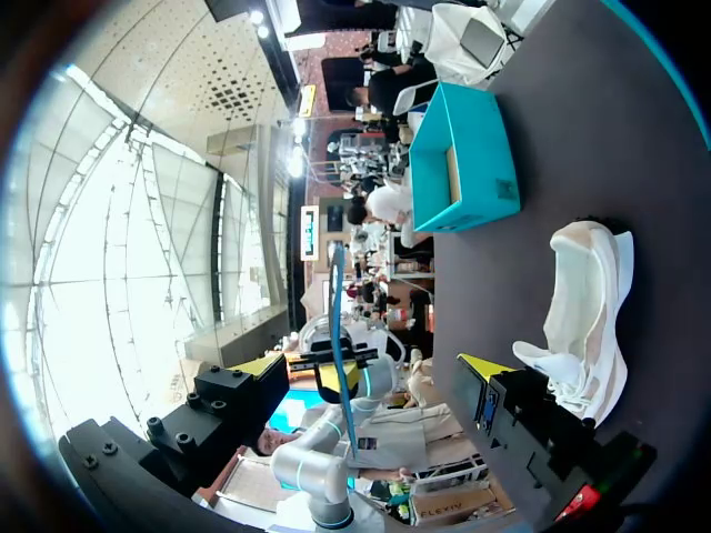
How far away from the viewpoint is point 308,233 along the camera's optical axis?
7435 millimetres

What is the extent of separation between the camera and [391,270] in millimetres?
2702

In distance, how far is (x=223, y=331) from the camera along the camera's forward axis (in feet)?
16.393

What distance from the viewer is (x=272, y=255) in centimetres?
665.4

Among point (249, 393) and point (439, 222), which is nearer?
point (249, 393)

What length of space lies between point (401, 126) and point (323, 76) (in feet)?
9.288

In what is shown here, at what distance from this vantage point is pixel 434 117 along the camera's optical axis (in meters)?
0.504

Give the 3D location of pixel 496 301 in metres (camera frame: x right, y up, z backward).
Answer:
(0.297, -0.068, -0.502)

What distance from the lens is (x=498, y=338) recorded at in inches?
19.03

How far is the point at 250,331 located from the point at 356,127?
20.707 feet

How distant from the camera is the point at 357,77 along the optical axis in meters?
4.290

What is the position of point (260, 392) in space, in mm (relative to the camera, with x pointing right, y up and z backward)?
(-47, -50, -82)

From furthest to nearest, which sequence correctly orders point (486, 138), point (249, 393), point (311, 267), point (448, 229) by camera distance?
point (311, 267) → point (448, 229) → point (486, 138) → point (249, 393)

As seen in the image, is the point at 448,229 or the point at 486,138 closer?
the point at 486,138

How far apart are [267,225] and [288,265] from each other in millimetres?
1695

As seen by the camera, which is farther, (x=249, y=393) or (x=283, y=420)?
(x=283, y=420)

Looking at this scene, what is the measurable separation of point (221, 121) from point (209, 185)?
5.824 ft

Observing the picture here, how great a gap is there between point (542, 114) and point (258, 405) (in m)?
0.514

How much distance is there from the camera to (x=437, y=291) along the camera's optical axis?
0.954 metres

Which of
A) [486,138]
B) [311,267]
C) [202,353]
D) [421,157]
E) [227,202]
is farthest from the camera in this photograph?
[311,267]

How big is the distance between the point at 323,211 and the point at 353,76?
4.369 metres

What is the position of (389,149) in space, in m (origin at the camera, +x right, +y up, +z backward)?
(0.374, 2.651, -4.501)

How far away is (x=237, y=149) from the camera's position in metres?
4.827
